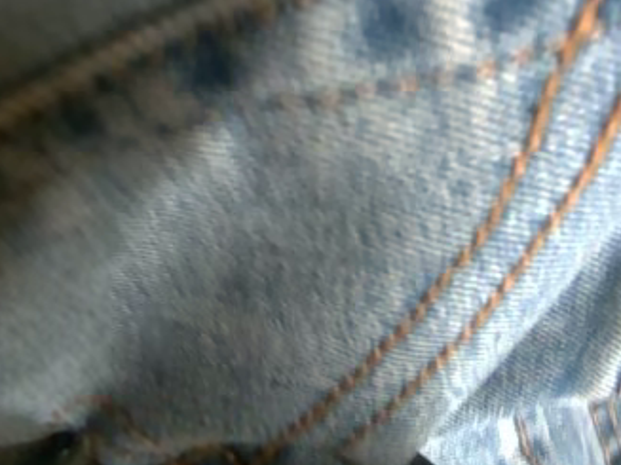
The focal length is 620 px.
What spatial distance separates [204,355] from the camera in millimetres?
80

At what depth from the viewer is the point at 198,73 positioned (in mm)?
68

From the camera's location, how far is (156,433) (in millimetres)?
82

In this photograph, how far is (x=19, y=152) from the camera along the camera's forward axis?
69mm

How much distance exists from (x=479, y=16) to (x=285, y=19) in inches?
0.87

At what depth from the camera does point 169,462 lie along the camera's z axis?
0.08 m

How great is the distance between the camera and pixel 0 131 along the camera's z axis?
6.8 cm

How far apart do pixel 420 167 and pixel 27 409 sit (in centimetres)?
5.9

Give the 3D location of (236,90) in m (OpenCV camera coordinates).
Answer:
(-0.009, -0.016, 0.069)

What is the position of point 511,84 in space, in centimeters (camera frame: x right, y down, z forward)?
(2.3, -1.7, 7.6)

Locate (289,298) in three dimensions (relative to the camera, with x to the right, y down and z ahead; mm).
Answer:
(-3, 8, 78)

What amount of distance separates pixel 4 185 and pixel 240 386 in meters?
0.04

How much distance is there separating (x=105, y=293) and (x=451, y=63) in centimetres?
4.9

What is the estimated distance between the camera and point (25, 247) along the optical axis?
71mm

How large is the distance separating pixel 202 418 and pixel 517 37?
0.201ft

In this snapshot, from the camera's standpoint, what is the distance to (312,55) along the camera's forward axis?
70mm

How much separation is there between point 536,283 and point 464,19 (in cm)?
3.7

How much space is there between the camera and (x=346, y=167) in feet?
0.24
